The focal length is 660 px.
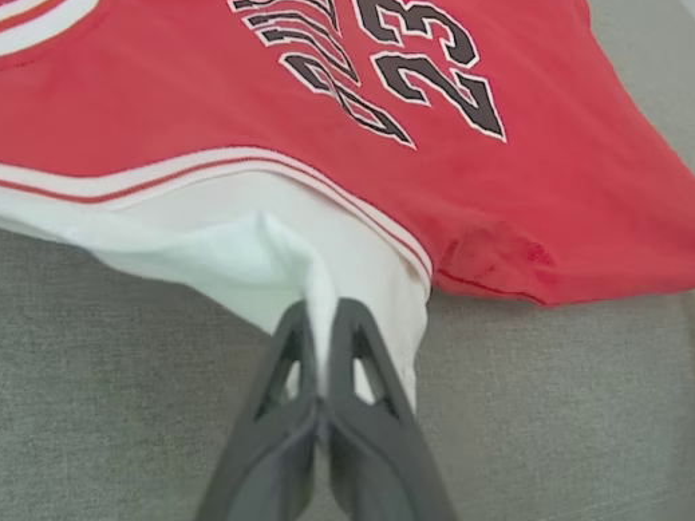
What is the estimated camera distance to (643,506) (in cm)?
32.4

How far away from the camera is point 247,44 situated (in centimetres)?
27.1

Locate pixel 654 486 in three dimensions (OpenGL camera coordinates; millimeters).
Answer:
(152, -113, -331)

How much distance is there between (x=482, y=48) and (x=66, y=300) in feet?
0.912

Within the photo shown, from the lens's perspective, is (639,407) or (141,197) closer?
(141,197)

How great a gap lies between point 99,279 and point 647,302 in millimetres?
299

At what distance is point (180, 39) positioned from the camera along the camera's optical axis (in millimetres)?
250

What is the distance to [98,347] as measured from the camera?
20.3 cm

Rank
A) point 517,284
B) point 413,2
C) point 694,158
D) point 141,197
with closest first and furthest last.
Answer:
point 141,197 < point 517,284 < point 413,2 < point 694,158

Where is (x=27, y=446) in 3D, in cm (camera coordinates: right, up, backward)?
(-9.2, -5.4, -18.3)

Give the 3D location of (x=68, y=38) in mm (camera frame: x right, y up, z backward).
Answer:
(-96, 77, -219)

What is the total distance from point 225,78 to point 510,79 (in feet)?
0.635

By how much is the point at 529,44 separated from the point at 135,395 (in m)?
0.327

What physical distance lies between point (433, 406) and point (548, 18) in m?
0.297

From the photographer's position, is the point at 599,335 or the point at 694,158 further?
the point at 694,158

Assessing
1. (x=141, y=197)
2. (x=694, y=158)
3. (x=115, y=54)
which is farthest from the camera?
(x=694, y=158)

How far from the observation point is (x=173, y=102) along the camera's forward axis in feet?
0.721

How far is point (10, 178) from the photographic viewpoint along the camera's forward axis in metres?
0.168

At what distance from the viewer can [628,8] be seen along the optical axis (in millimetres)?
612

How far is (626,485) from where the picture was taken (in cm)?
32.0

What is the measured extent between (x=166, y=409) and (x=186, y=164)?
0.262 ft

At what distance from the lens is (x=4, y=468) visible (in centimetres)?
17.8

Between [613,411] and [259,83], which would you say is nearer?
[259,83]
